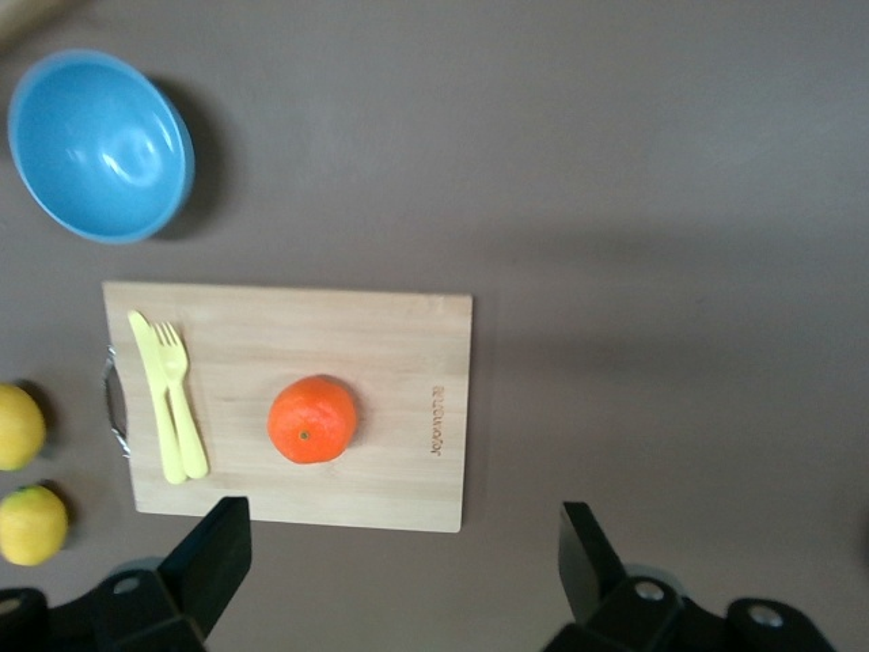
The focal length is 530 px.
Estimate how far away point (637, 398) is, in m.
0.489
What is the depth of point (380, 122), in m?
0.433
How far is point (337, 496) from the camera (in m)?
0.519
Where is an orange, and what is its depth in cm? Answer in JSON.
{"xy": [312, 414], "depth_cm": 43.5}
